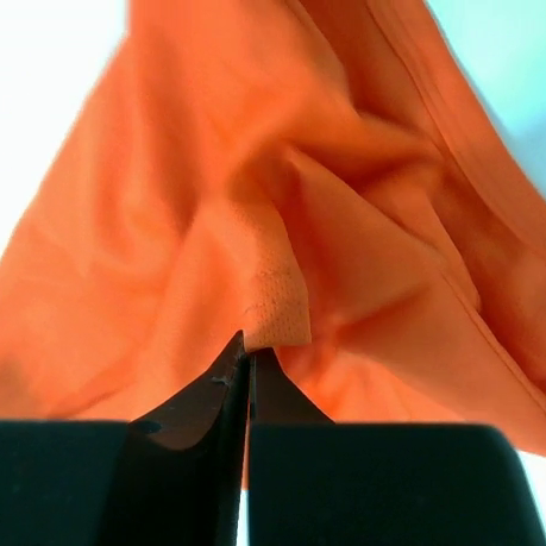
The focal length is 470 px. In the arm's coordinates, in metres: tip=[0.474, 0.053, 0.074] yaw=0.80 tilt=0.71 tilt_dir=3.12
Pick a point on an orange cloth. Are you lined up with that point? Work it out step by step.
Orange cloth: at (287, 171)
Spot straight below the gripper: (326, 284)
Offset right in the image ≈ -0.009 m
Offset up in the image ≈ 0.048 m
Image right, in the arm's axes = (cos(yaw), sin(yaw)) = (cos(0.80), sin(0.80)) = (0.697, 0.717)
Image up, in the arm's axes = (-sin(yaw), cos(yaw)) = (-0.717, 0.697)
Move = offset right × image right + offset up × image up = -0.009 × (0.697, 0.717) + 0.048 × (-0.717, 0.697) = (-0.041, 0.027) m
Goal = tip + move = (0.474, 0.053) + (-0.041, 0.027) = (0.433, 0.080) m
Length of the move = √((-0.041)² + 0.027²) = 0.049 m
Lined up (within 0.02 m)? 0.049 ≥ 0.02, so no
